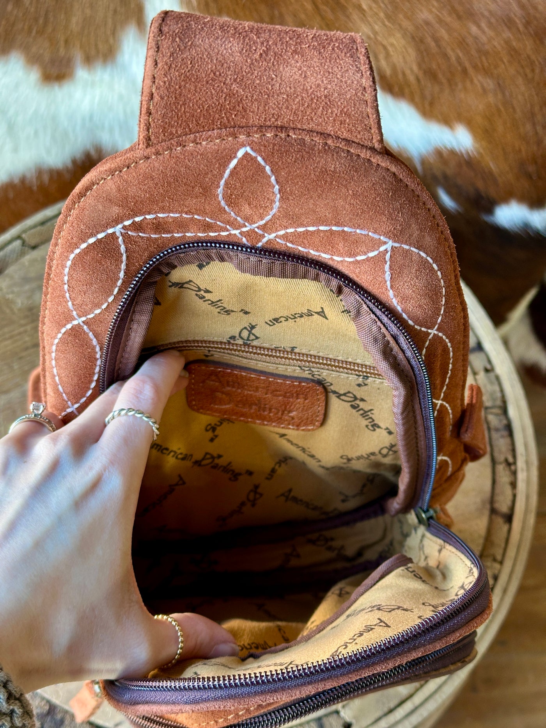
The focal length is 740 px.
**Estimate the physical length of the leather brand tag from the picture. (in cm)**
6.6

**Estimate the true distance between the silver ring at pixel 137,415 and the leather brand tag at pixel 256,396. (in cm)**
6.7

**I'm curious how long the silver ring at pixel 137,415 is. (in cm)**
2.1

